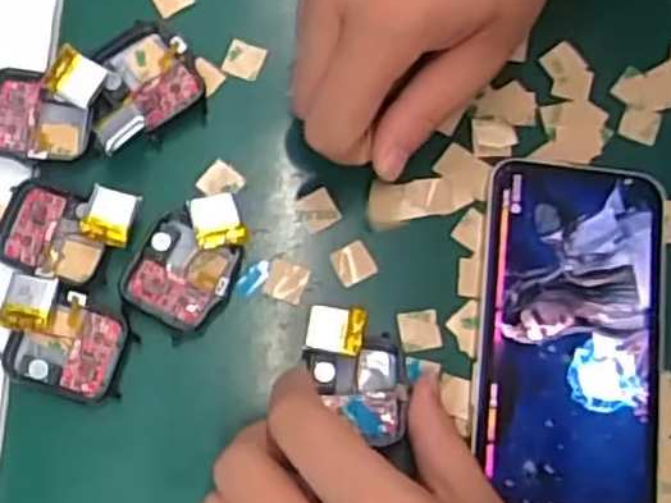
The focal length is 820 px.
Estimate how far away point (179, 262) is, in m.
0.31
